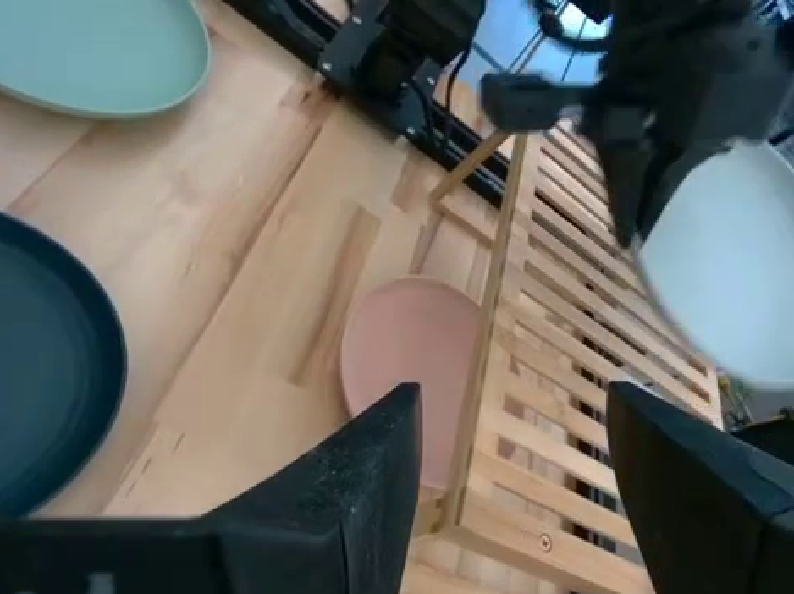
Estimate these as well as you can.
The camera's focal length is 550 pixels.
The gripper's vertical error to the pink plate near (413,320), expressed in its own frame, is 13.7 centimeters down.
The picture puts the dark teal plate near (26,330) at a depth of 31.8 centimeters.
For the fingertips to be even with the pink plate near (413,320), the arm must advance 38.9 centimeters.
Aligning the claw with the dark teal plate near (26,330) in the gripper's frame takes 26.8 centimeters left and 6.7 centimeters down.
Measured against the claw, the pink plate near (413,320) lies left.
